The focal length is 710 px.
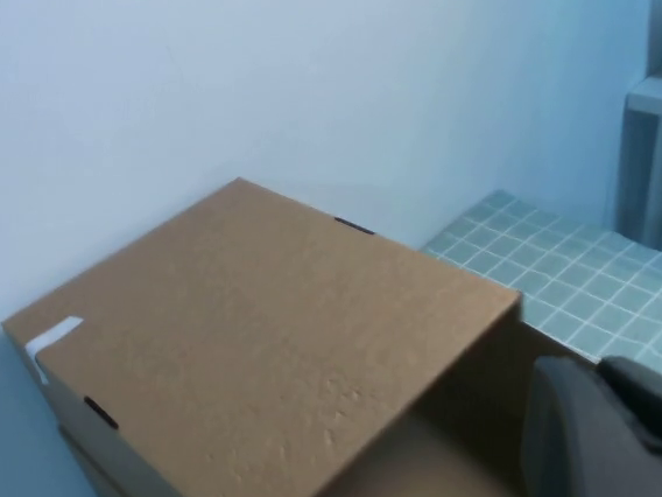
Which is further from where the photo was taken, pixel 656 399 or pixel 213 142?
pixel 213 142

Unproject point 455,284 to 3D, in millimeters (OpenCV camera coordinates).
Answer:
(88, 25, 501)

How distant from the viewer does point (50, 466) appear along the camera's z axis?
25.94 inches

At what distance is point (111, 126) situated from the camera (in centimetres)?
55.9

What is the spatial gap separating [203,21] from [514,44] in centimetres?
45.0

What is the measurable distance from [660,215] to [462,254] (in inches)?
21.00

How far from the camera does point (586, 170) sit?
1.153 meters

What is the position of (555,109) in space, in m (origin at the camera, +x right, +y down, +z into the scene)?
(0.314, -0.195, 1.006)

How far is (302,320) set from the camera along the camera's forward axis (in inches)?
19.68

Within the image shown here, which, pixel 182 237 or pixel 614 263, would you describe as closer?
pixel 182 237

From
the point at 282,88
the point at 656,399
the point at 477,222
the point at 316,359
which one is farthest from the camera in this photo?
the point at 477,222

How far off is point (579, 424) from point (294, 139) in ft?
2.038

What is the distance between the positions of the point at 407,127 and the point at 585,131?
41.9cm

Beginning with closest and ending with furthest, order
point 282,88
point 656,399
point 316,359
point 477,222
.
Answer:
point 656,399
point 316,359
point 282,88
point 477,222

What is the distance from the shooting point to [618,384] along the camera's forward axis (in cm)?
10.5

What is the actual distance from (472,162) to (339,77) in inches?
11.37

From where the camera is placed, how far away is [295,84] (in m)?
0.668

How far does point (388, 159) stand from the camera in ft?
2.646

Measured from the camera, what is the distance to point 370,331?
0.479 m

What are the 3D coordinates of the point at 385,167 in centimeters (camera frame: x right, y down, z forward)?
(6.2, -9.2, 80.9)

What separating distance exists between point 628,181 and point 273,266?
92.4 centimetres

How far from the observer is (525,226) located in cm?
95.8
